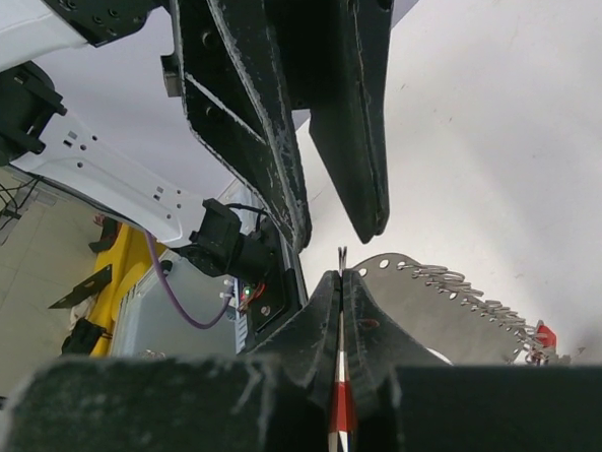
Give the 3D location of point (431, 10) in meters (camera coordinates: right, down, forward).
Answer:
(0.201, -0.329, 0.649)

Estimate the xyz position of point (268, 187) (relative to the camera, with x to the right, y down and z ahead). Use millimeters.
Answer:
(-11, -14, 161)

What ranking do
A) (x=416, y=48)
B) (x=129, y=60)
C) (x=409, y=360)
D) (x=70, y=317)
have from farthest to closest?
(x=70, y=317), (x=129, y=60), (x=416, y=48), (x=409, y=360)

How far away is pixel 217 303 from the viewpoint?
736mm

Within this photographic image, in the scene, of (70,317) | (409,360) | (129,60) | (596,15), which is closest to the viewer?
(409,360)

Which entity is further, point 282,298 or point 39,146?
point 282,298

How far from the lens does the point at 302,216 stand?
14.3 centimetres

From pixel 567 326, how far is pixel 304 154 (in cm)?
51.7

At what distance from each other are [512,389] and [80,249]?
357.4 cm

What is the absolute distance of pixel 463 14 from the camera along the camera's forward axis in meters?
0.584

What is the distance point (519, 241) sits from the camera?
1.201 ft

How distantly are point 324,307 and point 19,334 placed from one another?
120.11 inches

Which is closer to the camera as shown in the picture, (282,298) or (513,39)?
(513,39)

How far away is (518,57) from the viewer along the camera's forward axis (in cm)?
46.6

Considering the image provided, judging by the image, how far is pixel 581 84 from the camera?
38.7 cm

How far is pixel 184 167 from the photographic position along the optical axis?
34.18 inches

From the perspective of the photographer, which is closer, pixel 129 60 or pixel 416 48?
pixel 416 48

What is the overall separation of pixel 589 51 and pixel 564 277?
23.6 cm

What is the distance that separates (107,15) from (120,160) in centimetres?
29.9

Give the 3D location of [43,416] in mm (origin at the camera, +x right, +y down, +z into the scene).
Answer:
(-18, 13, 33)

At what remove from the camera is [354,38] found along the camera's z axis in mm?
144

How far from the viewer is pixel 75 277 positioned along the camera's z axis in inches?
121.36

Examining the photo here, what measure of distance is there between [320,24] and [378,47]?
24mm
